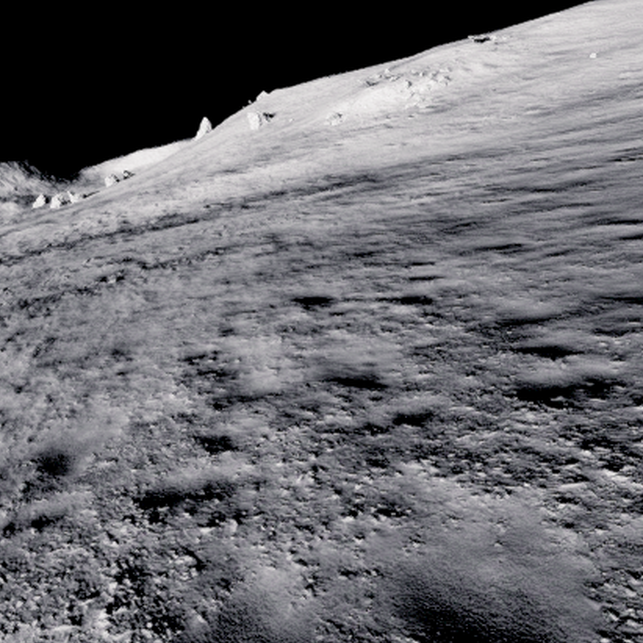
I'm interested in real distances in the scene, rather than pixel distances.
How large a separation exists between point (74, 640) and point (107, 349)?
777 cm

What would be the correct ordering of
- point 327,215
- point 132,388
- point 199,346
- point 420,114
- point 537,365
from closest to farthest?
point 537,365 < point 132,388 < point 199,346 < point 327,215 < point 420,114

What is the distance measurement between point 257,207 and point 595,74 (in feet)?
96.2

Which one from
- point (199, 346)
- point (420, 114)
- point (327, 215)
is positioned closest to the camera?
point (199, 346)

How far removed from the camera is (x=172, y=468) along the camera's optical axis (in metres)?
5.54

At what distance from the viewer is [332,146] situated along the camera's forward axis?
44718 millimetres

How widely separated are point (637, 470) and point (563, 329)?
9.86 ft

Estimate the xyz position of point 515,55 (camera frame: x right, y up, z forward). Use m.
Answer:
(18.54, 25.48, 51.64)

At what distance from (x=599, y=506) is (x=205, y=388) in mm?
5419

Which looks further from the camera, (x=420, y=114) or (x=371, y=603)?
(x=420, y=114)

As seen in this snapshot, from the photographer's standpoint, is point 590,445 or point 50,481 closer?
point 590,445

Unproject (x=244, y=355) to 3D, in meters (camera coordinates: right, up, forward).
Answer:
(-1.32, -0.60, 8.41)

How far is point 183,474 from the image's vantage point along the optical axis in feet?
17.6

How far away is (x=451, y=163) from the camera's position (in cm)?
2540

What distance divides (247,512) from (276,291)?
25.0ft

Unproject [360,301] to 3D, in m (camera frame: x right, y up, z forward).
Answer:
(0.72, 0.36, 9.68)

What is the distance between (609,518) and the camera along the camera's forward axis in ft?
11.6

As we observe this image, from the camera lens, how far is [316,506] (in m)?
4.37

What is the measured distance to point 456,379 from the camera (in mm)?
6028

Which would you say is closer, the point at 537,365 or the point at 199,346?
the point at 537,365

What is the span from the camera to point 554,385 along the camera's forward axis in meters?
5.39

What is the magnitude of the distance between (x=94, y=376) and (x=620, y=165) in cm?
1578

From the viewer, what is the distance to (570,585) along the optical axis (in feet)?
10.1
